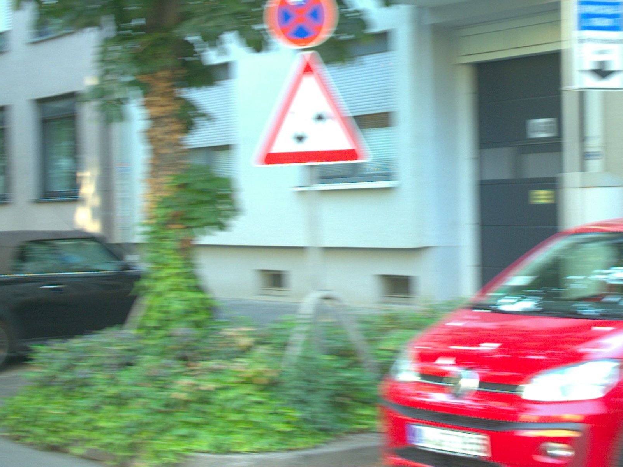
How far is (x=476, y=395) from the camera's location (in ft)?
21.5

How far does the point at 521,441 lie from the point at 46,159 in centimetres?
2036

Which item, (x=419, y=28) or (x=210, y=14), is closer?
(x=210, y=14)

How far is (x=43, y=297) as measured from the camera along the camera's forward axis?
13.8m

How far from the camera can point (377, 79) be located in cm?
1723

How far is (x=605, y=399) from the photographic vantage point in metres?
6.37

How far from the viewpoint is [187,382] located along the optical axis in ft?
29.6

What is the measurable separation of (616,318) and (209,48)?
4265 millimetres

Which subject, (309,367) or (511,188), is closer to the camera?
(309,367)

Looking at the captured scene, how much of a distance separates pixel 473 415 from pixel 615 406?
0.72 metres

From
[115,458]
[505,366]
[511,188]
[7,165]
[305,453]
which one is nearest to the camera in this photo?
[505,366]

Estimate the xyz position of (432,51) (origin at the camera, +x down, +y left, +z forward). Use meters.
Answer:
(-2.20, -1.47, 16.22)

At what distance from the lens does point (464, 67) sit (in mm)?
16338

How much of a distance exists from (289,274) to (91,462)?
10720mm

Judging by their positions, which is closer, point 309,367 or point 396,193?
point 309,367

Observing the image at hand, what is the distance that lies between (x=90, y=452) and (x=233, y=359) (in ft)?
3.68

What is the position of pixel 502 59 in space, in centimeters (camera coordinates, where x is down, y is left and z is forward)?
(-207, -229, 1593)

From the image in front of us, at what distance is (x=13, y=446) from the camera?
940 cm

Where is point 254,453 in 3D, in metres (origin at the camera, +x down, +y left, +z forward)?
(1.27, 0.33, 7.77)

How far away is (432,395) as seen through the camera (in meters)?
6.81

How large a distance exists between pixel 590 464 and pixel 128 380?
3.68m

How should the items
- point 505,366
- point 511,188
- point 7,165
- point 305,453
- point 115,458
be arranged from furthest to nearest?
point 7,165, point 511,188, point 115,458, point 305,453, point 505,366

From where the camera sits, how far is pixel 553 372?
6326 mm
